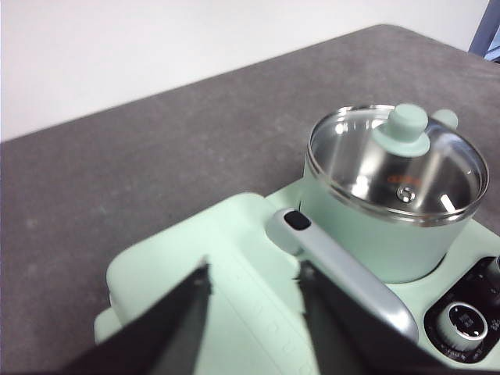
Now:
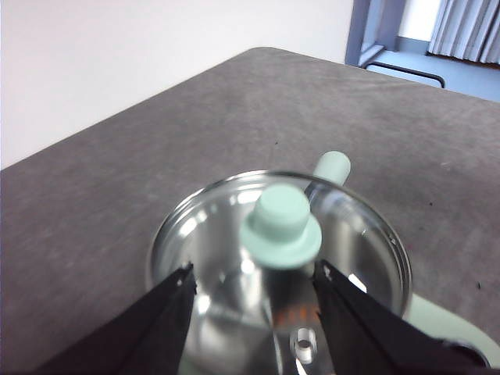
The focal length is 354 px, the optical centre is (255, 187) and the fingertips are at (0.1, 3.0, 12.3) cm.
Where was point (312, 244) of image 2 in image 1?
[422, 147]
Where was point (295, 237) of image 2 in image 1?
[412, 140]
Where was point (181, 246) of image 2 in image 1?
[329, 143]
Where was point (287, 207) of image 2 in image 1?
[413, 115]
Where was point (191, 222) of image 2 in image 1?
[338, 127]
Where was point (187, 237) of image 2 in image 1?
[334, 139]
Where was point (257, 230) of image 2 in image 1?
[386, 132]
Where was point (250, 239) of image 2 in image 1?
[380, 137]
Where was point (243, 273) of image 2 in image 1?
[361, 174]
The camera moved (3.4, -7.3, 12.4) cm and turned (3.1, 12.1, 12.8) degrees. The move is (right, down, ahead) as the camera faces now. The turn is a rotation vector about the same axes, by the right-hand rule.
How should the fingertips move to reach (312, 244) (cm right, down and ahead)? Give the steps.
Match in image 1: (422, 147)
Lens distortion: small
Corrected for the turn = (422, 147) rotated by (-3.1, -12.1, -12.8) degrees = (328, 143)
Disparity in y = 143 - 244 = -101 px
Pixels from centre = 143 - 187 = -44 px
Depth = (focal length * move down - pixels from centre * move ahead) / disparity = (354 * (-7.3) - (-44) * 12.4) / (-101) = (-2584.2 - (-545.6)) / (-101) = -2038.6 / (-101) = 20.2 cm
Right of the camera = (x - centre x) * depth / focal length = (312 - 255) * 20.2 / 354 = 3.3 cm
Down from the camera = (y - centre y) * depth / focal length = (244 - 187) * 20.2 / 354 = 3.3 cm
Offset = (right, down, depth) - fingertips = (3.3, 3.3, 20.2) - (0.1, 3.0, 12.3) = (3.2, 0.3, 7.9) cm
Is that point where the fingertips would close? no
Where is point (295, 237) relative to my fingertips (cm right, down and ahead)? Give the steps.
Match in image 1: (412, 140)
Lens distortion: small
Corrected for the turn = (412, 140) rotated by (-3.1, -12.1, -12.8) degrees = (318, 138)
Disparity in y = 138 - 237 = -99 px
Pixels from centre = 138 - 187 = -49 px
Depth = (focal length * move down - pixels from centre * move ahead) / disparity = (354 * (-7.3) - (-49) * 12.4) / (-99) = (-2584.2 - (-607.6)) / (-99) = -1976.6 / (-99) = 20.0 cm
Right of the camera = (x - centre x) * depth / focal length = (295 - 255) * 20.0 / 354 = 2.3 cm
Down from the camera = (y - centre y) * depth / focal length = (237 - 187) * 20.0 / 354 = 2.8 cm
Offset = (right, down, depth) - fingertips = (2.3, 2.8, 20.0) - (0.1, 3.0, 12.3) = (2.2, -0.2, 7.7) cm
Is that point where the fingertips would close? no
